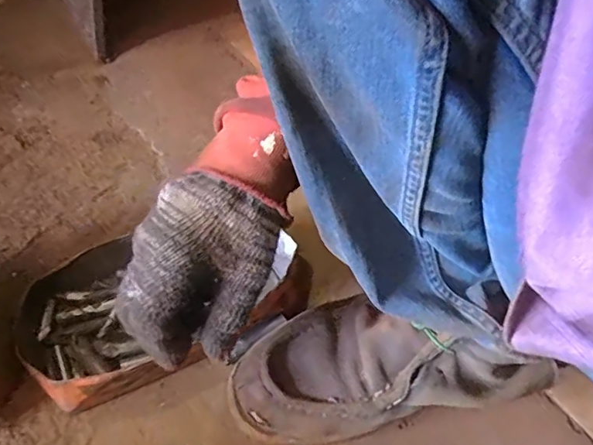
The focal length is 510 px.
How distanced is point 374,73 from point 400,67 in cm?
1.5

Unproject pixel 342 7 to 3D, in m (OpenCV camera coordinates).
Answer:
(0.017, -0.081, 0.194)

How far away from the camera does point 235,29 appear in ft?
2.966

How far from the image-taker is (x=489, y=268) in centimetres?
36.0

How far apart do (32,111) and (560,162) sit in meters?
0.734

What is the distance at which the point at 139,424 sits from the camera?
43.4 cm

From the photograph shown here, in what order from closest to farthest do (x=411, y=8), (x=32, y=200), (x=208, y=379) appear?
(x=411, y=8) → (x=208, y=379) → (x=32, y=200)

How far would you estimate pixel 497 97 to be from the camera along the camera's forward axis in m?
0.222

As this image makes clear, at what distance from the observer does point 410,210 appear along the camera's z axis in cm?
28.3

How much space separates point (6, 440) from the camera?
16.09 inches

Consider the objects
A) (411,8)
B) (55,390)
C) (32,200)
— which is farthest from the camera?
(32,200)

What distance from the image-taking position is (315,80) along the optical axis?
0.227m

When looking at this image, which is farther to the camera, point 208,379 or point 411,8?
point 208,379

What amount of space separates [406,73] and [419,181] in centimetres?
7.1

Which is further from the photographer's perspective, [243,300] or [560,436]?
[560,436]

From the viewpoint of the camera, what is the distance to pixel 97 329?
46.8cm

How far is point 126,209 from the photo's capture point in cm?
61.3

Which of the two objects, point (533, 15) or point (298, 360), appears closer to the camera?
point (533, 15)

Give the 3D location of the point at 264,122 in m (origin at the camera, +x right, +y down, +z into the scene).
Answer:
(-0.023, -0.069, 0.352)

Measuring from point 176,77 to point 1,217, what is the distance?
37.8cm

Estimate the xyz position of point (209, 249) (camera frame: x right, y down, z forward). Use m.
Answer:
(-0.057, 0.017, 0.328)

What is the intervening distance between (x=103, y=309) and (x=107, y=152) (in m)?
0.273

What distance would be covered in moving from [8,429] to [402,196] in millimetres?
375
